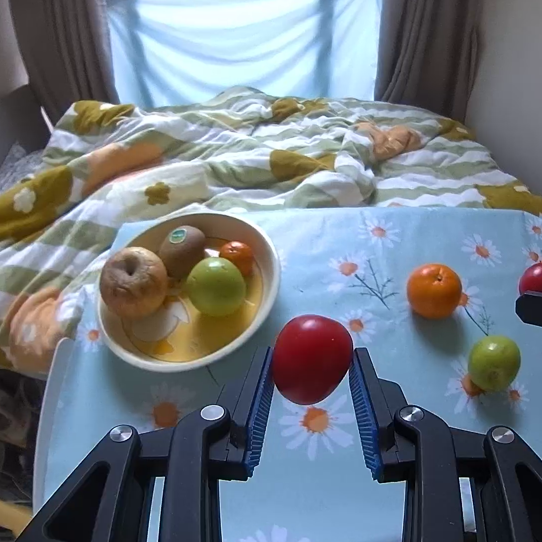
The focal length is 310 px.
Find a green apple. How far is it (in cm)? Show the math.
Location: (215, 285)
Edges: (202, 260), (229, 314)
Apparent size = √((229 − 202)² + (314 − 260)²) = 60 px
Actual size ≈ 5.5 cm
Depth = focal length × actual size / apparent size = 310 × 5.5 / 60 = 28.4 cm
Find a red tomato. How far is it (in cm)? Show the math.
Location: (313, 351)
Edges: (296, 403), (325, 317)
Apparent size = √((325 − 296)² + (403 − 317)²) = 91 px
Actual size ≈ 3.4 cm
Depth = focal length × actual size / apparent size = 310 × 3.4 / 91 = 11.6 cm
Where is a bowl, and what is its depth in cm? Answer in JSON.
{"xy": [215, 224], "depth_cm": 34.9}
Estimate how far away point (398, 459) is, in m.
0.065
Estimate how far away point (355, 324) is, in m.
0.300
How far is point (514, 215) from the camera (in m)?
0.429
